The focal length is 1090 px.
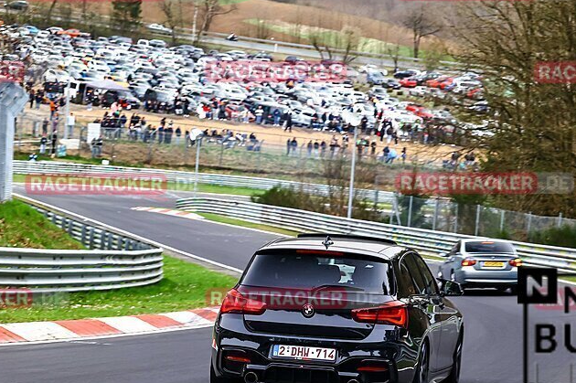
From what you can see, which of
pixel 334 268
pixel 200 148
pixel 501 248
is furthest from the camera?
pixel 200 148

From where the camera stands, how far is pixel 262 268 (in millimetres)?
9705

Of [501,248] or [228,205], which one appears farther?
[228,205]

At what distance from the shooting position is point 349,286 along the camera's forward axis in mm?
9455

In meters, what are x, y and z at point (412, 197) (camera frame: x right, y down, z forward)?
(5.02, 0.26, 43.81)

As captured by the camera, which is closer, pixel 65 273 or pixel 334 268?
pixel 334 268

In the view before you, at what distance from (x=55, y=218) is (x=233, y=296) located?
2349 centimetres

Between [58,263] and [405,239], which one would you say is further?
[405,239]

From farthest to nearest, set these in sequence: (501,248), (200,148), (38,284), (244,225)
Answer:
1. (200,148)
2. (244,225)
3. (501,248)
4. (38,284)

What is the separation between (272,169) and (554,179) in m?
31.9

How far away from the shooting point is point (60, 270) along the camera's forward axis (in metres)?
20.4

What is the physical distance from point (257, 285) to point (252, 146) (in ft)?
203

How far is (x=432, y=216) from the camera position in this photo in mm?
43199

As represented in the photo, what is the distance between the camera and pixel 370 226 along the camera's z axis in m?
43.7

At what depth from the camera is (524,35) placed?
40673mm

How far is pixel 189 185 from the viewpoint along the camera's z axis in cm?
6718

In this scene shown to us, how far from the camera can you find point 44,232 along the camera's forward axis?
2686cm

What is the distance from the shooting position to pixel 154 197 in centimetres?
6315

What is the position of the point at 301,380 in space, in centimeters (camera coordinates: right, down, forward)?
(11, 161, 923)

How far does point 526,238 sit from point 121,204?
2415 centimetres

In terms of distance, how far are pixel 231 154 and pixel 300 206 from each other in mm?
20608

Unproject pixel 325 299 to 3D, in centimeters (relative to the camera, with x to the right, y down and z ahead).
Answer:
(33, 93, 935)

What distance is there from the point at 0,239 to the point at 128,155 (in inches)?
1775
